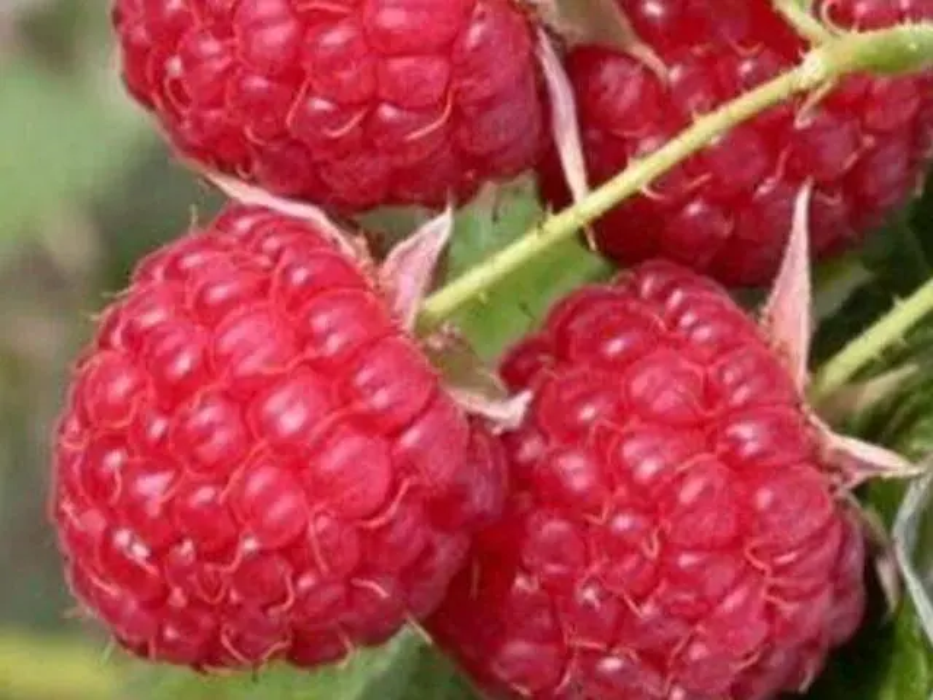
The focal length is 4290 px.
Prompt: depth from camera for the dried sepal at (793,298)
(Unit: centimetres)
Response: 19.7 cm

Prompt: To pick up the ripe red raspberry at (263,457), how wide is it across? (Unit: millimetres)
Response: 20 mm

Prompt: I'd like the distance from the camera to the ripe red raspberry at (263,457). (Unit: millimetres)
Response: 188 mm

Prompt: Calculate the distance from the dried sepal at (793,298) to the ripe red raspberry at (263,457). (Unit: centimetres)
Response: 2.6 cm

